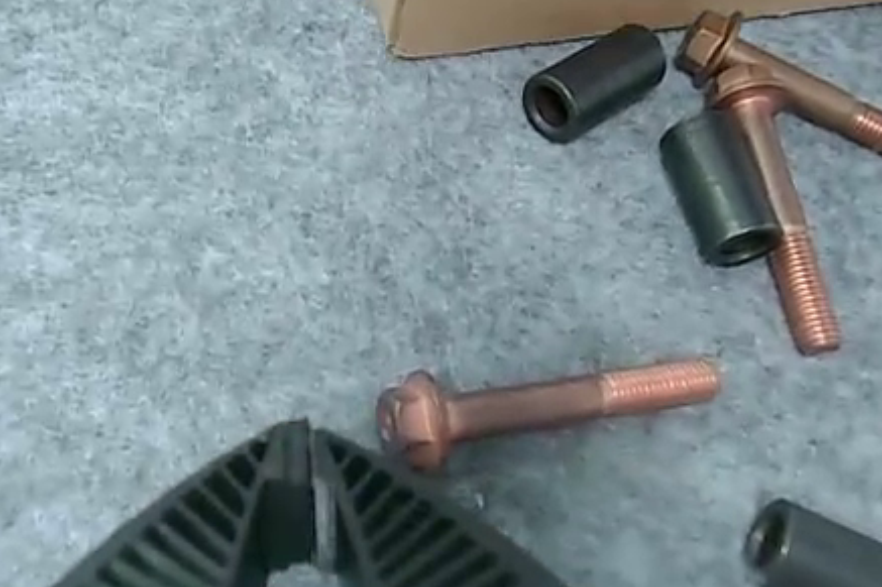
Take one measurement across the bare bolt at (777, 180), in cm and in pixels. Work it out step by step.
Real span ≈ 7.4 cm
Edges: (737, 67), (836, 347)
Apparent span = √((836 - 737)² + (347 - 67)²) = 297 px
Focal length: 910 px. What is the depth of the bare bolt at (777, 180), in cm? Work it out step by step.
Depth = focal length × real span / apparent span = 910 × 7.4 / 297 = 22.7 cm
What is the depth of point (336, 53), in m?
0.23
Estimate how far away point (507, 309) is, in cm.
20.4
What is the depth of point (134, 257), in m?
0.20
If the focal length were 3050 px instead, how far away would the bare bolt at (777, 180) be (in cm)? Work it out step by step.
Depth = focal length × real span / apparent span = 3050 × 7.4 / 297 = 76.0 cm
